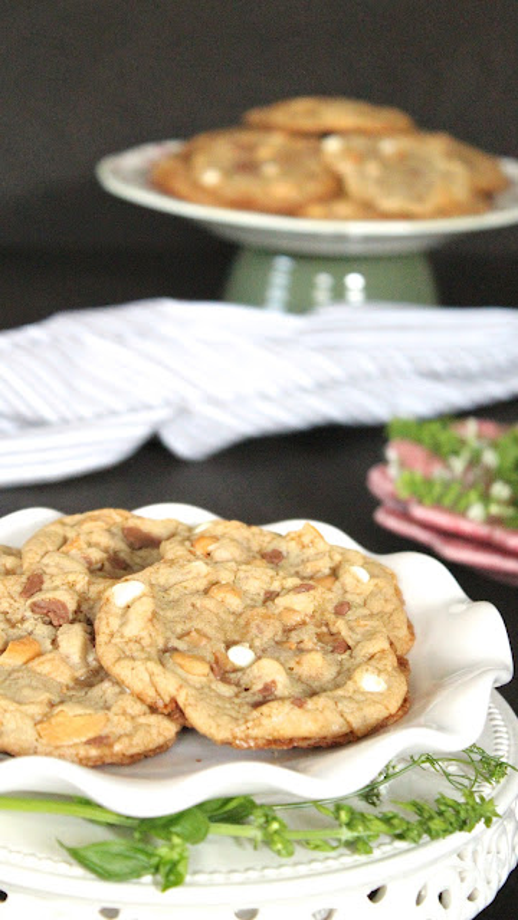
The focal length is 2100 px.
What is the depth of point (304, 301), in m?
1.074
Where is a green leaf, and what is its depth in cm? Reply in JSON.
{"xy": [115, 858], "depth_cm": 57.4}
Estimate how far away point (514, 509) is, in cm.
80.9
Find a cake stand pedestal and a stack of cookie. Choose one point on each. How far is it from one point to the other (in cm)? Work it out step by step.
Cake stand pedestal: pixel (327, 279), depth: about 106.9 cm
Stack of cookie: pixel (331, 166), depth: about 105.4 cm
Offset in the image plane: about 5.6 cm
Depth offset = 106.9 - 105.4 = 1.5 cm
Distance = sqrt(offset in the image plane^2 + depth offset^2) = sqrt(5.6^2 + 1.5^2) = 5.8 cm
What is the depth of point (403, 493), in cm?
82.1
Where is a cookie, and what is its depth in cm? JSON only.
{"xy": [262, 637], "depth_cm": 63.7}
